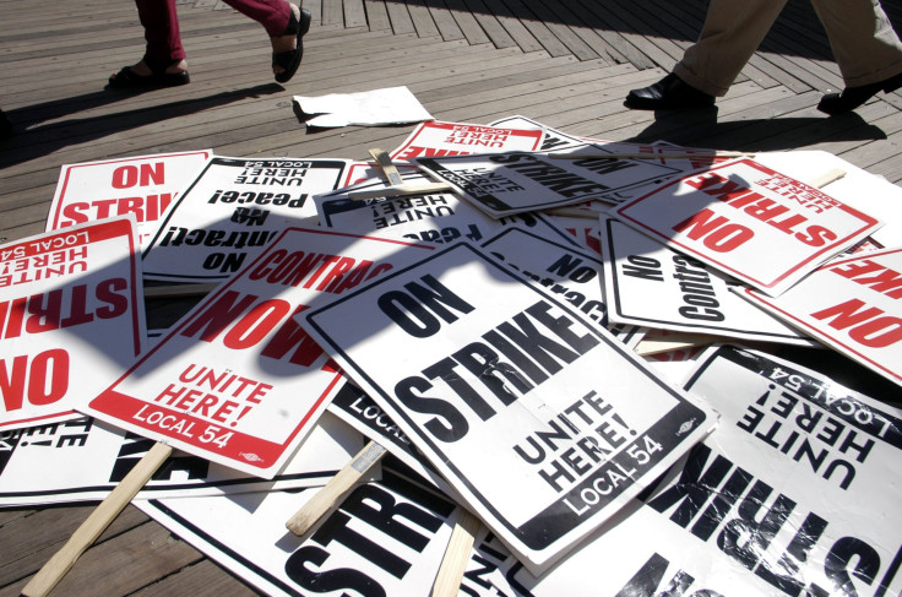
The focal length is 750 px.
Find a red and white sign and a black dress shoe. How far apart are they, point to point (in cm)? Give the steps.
Red and white sign: at (250, 356), depth ≈ 138.2 cm
Black dress shoe: at (668, 96), depth ≈ 235.5 cm
Gap in the image plane ≈ 129.3 cm
Depth gap = 235.5 − 138.2 = 97.3 cm
Distance = √(gap in the image plane² + depth gap²) = √(129.3² + 97.3²) = 161.8 cm
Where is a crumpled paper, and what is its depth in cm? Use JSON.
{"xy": [363, 108], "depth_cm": 232.7}
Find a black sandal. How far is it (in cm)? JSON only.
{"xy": [150, 80], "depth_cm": 252.6}
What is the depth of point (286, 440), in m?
1.260
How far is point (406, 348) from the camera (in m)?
1.366
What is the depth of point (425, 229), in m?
1.667
